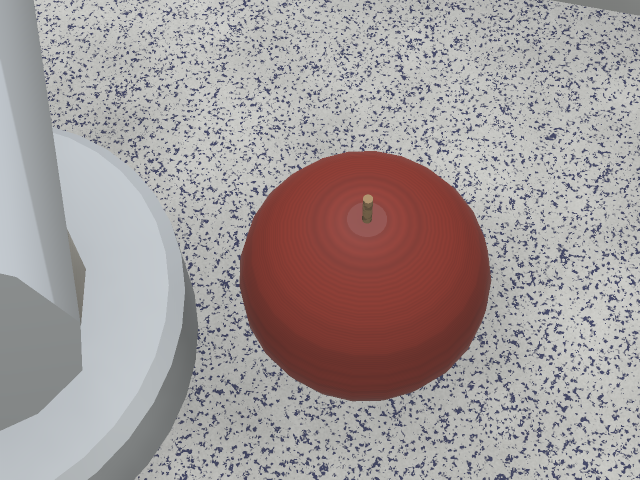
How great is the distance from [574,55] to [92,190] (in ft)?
0.601

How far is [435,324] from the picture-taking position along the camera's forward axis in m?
0.230

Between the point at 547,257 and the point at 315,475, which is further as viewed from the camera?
the point at 547,257

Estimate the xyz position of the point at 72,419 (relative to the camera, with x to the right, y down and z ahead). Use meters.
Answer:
(-0.065, 0.047, 0.239)

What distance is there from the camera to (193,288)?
0.294 meters

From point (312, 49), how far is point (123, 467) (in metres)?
0.170

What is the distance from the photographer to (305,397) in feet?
0.906

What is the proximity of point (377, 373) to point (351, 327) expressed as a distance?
0.016 m

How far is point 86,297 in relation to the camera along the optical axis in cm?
25.5

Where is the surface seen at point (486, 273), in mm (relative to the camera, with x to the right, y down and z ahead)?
(45, 9, 244)

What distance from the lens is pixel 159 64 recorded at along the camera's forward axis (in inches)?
13.32

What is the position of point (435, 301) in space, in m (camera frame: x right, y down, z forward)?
(0.029, 0.016, 0.229)

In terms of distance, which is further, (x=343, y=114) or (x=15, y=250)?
(x=343, y=114)

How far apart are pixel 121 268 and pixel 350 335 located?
7.4 cm

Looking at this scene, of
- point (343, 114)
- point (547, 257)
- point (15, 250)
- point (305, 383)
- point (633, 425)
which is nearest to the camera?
point (15, 250)

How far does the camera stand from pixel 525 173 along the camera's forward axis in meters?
0.312

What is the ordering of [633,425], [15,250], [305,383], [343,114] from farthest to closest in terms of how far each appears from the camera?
[343,114]
[633,425]
[305,383]
[15,250]

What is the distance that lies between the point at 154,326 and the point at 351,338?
59 mm

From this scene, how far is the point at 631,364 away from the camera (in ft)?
0.915

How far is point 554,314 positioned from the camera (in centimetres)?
28.7

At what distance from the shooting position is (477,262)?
0.785ft

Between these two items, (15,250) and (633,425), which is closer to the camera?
(15,250)
